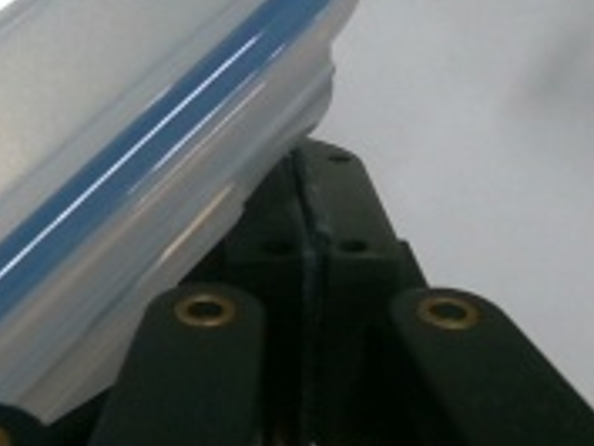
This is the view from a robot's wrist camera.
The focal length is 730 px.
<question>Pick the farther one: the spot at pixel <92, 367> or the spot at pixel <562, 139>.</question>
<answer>the spot at pixel <562, 139></answer>
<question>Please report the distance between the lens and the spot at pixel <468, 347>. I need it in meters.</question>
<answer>0.073 meters</answer>
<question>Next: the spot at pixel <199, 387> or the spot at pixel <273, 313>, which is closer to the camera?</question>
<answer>the spot at pixel <199, 387></answer>
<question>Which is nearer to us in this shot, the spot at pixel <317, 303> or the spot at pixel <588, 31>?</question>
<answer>the spot at pixel <317, 303></answer>
